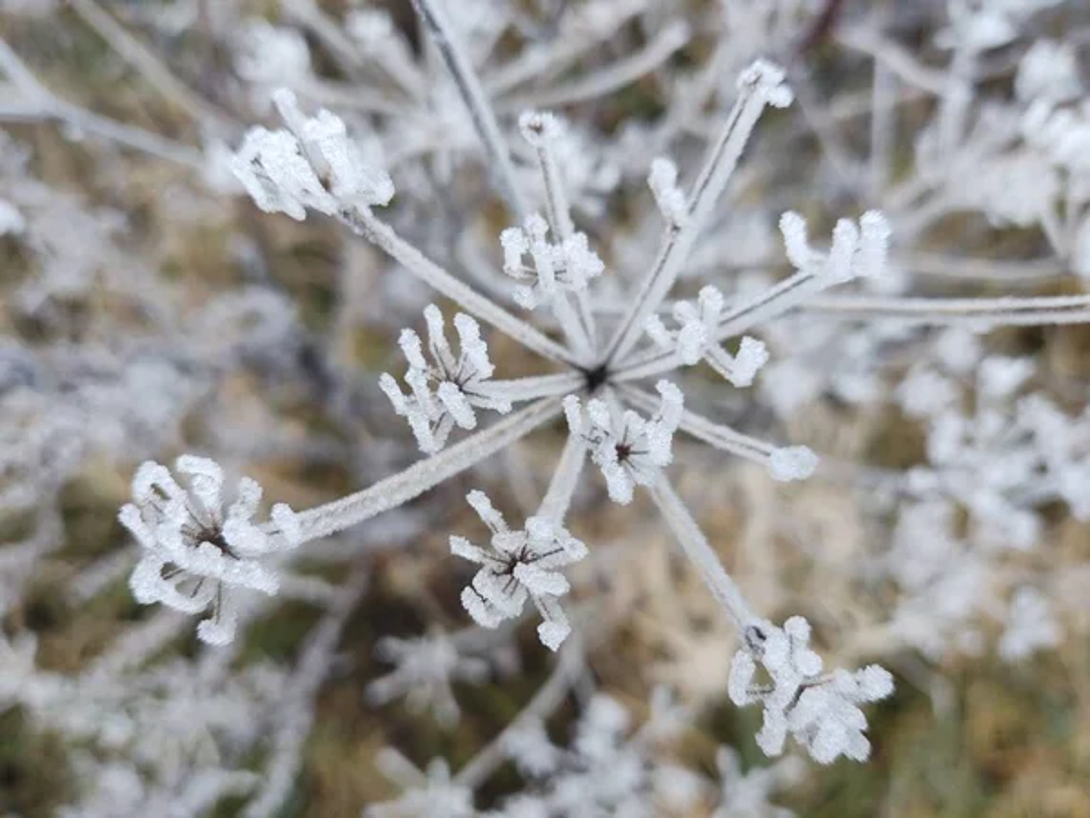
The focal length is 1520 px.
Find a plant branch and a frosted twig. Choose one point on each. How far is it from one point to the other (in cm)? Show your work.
Plant branch: pixel (424, 473), depth ≈ 13.4 cm
Frosted twig: pixel (700, 199), depth ≈ 14.2 cm
Difference across the image ≈ 3.6 cm
Depth difference = 14.2 − 13.4 = 0.8 cm
Straight-line distance = √(difference across the image² + depth difference²) = √(3.6² + 0.8²) = 3.7 cm
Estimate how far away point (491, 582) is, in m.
0.134
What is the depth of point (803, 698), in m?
0.135
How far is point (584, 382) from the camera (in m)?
0.149
